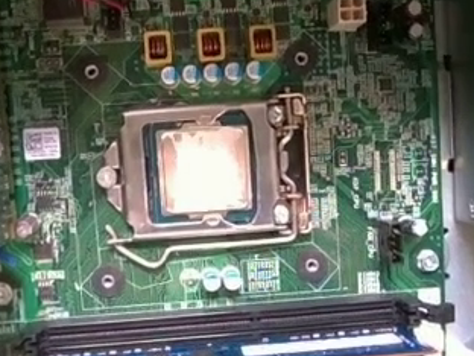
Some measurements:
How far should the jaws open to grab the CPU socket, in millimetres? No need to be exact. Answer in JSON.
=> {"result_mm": 51}
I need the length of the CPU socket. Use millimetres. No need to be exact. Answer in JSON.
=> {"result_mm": 73}
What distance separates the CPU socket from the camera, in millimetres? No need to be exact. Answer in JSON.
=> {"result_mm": 212}
